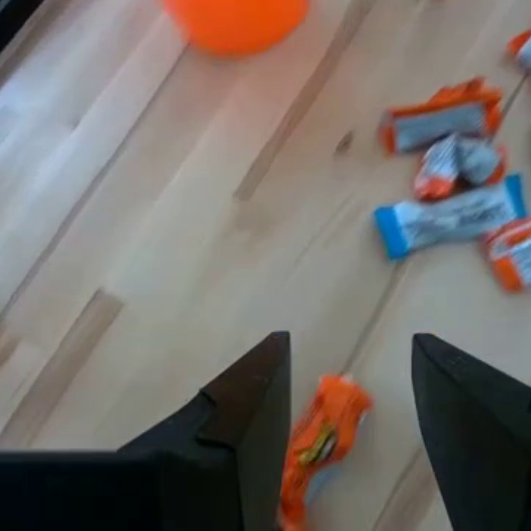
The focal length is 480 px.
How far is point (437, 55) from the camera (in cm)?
33.1
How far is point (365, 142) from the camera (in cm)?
31.9
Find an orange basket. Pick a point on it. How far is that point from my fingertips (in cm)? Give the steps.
Where the fingertips would meet: pixel (353, 353), depth ≈ 11.0 cm
Orange basket: pixel (232, 27), depth ≈ 31.5 cm
Forward = object depth − fingertip depth = 31.5 − 11.0 = 20.5 cm
Right of the fingertips ≈ -6.1 cm
Down from the fingertips ≈ -18.0 cm
Straight-line distance = √(forward² + right² + down²) = √(20.5² + (-6.1)² + (-18.0)²) = 28.0 cm
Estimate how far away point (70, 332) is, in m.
0.304
